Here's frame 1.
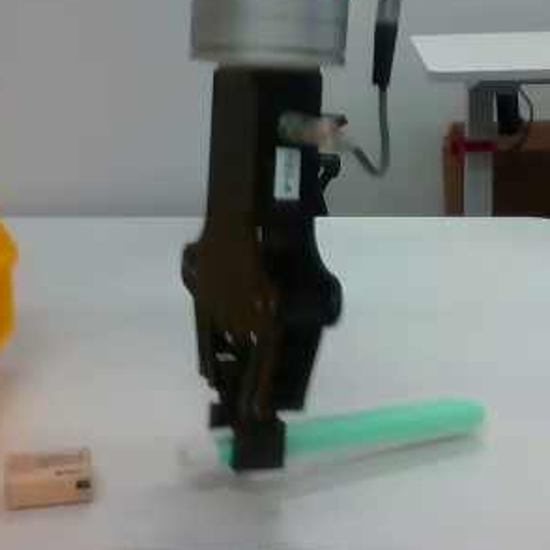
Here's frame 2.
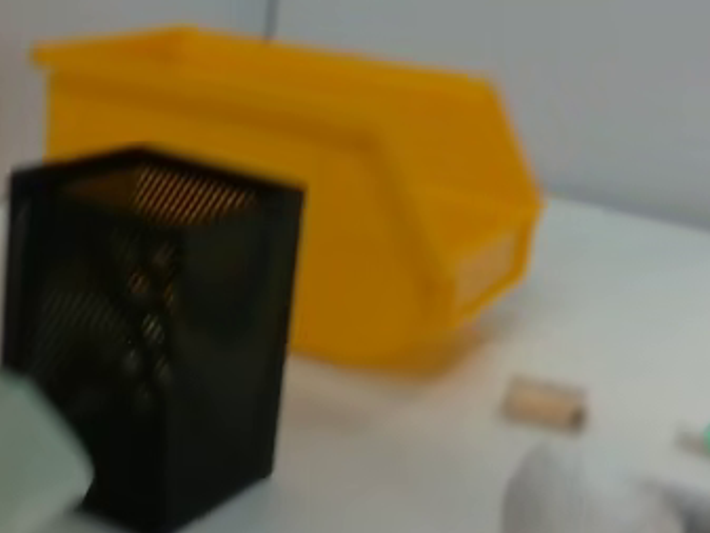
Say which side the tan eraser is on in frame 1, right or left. Left.
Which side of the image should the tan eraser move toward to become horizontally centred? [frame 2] Left.
